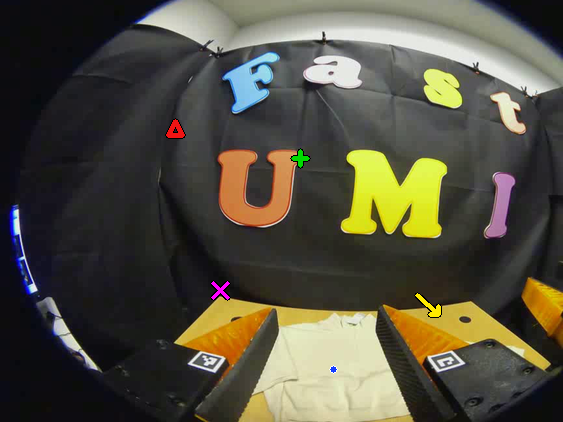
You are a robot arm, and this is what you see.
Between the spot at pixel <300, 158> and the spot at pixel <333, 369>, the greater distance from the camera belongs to the spot at pixel <300, 158>.
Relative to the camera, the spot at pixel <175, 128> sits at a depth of 72 cm.
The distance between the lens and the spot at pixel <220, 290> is 77 cm.
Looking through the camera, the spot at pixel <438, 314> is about 52 cm away.
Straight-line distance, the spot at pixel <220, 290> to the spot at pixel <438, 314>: 86 cm.
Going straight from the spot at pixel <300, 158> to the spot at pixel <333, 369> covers 69 cm.
